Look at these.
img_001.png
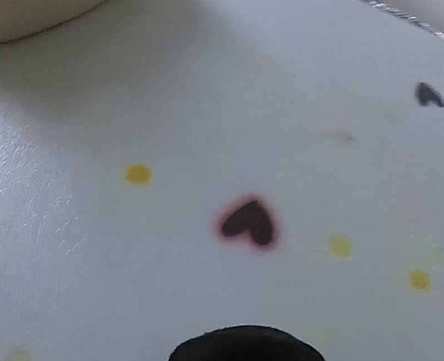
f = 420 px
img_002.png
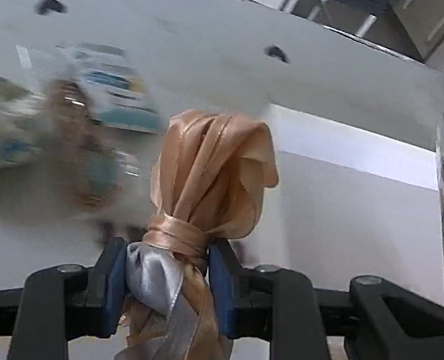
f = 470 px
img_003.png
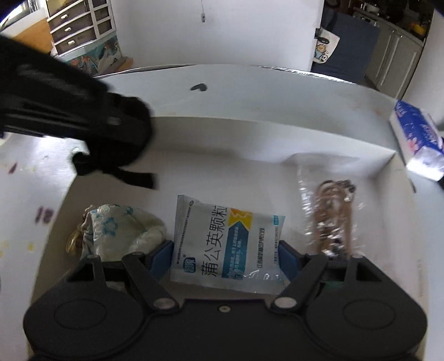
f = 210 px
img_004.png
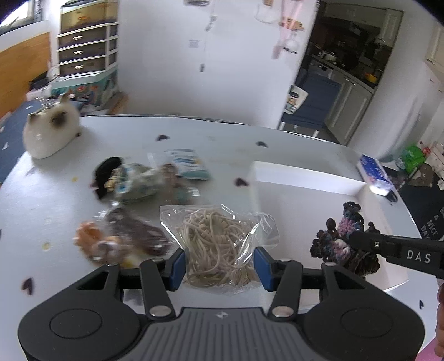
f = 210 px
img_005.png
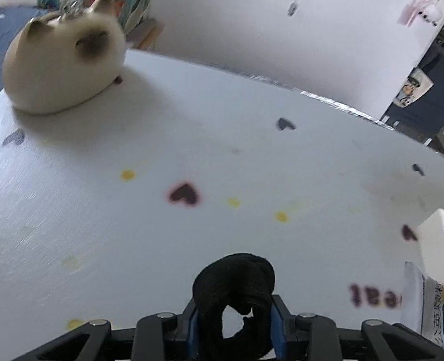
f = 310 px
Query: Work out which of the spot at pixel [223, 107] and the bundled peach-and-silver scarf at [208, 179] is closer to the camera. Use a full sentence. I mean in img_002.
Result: Comparing how far the spot at pixel [223, 107] and the bundled peach-and-silver scarf at [208, 179] are from the camera, the nearer is the bundled peach-and-silver scarf at [208, 179].
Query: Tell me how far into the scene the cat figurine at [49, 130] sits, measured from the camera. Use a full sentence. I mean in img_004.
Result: The cat figurine at [49, 130] has a depth from the camera of 0.335 m.
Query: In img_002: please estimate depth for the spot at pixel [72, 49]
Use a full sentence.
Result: The spot at pixel [72, 49] has a depth from the camera of 0.364 m.
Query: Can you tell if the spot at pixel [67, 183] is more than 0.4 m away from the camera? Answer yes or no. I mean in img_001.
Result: no
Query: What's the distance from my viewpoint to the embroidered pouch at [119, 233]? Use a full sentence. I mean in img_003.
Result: The embroidered pouch at [119, 233] has a depth from the camera of 0.133 m.
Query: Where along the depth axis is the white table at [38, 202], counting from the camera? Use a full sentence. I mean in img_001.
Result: Measured from the camera, the white table at [38, 202] is 0.192 m away.
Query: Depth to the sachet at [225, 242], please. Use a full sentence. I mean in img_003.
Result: By my estimate, the sachet at [225, 242] is 0.128 m from the camera.
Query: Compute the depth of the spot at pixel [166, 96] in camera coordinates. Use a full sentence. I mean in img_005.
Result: The spot at pixel [166, 96] sits 0.397 m from the camera.
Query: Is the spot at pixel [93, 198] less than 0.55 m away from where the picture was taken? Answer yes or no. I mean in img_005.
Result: yes
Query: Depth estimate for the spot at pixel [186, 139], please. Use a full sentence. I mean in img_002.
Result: The depth at the spot at pixel [186, 139] is 0.147 m.
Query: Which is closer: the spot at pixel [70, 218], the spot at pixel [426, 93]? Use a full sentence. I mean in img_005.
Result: Between the spot at pixel [70, 218] and the spot at pixel [426, 93], the lens is nearest to the spot at pixel [70, 218].
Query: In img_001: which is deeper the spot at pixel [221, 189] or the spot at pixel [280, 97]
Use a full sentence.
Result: Between the spot at pixel [221, 189] and the spot at pixel [280, 97], the greater distance from the camera belongs to the spot at pixel [280, 97].
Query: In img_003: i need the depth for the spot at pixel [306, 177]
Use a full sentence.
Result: Measured from the camera, the spot at pixel [306, 177] is 0.202 m away.
